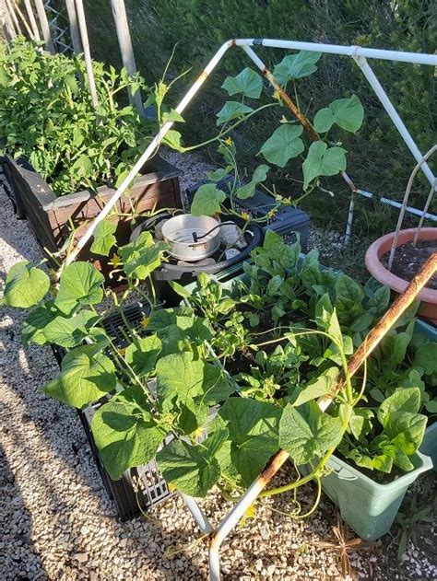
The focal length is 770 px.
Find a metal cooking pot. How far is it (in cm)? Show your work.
Position in the image: (192, 237)
Opposite edges: (162, 235), (219, 238)
Size in pixels = √((219 - 162)² + (238 - 235)²) = 57 px
Actual size ≈ 17.0 cm
Depth = focal length · actual size / size in pixels = 770 · 17.0 / 57 = 229.6 cm
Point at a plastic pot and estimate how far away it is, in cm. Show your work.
Position in the image: (368, 494)
Opposite edges: (329, 497), (431, 467)
Size in pixels = √((431 - 329)² + (497 - 467)²) = 106 px
Actual size ≈ 22.6 cm
Depth = focal length · actual size / size in pixels = 770 · 22.6 / 106 = 164.2 cm
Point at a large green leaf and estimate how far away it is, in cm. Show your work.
Position in the image: (126, 432)
Opposite edges: (120, 477), (131, 388)
Size in pixels = √((131 - 120)² + (477 - 388)²) = 90 px
Actual size ≈ 18.0 cm
Depth = focal length · actual size / size in pixels = 770 · 18.0 / 90 = 154.0 cm
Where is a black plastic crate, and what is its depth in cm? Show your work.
Position in the image: (133, 479)
Opposite edges: (109, 315), (133, 517)
Size in pixels = √((133 - 109)² + (517 - 315)²) = 203 px
Actual size ≈ 47.8 cm
Depth = focal length · actual size / size in pixels = 770 · 47.8 / 203 = 181.3 cm
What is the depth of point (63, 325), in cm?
170.2
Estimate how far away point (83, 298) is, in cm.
176.6
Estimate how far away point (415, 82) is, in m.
2.36
